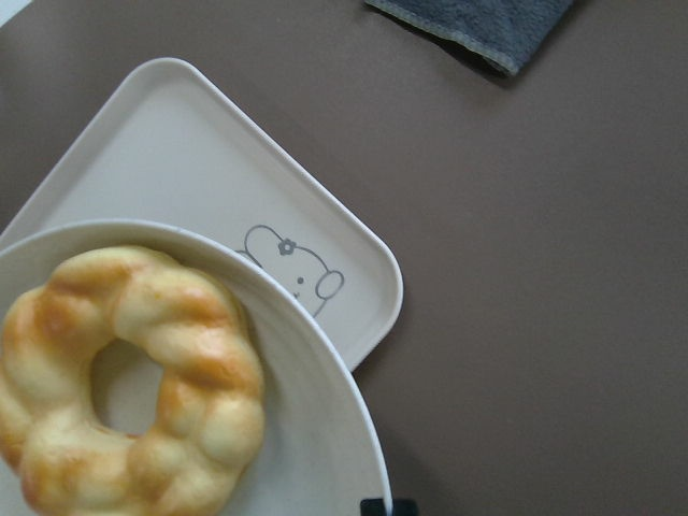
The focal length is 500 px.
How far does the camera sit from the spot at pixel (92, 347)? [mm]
approximately 183 millimetres

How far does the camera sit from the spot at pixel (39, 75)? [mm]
approximately 346 millimetres

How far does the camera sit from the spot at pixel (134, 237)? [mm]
approximately 185 millimetres

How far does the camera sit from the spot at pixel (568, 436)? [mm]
approximately 254 millimetres

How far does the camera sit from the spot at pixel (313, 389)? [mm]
approximately 179 millimetres

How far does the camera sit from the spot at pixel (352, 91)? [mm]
approximately 292 millimetres

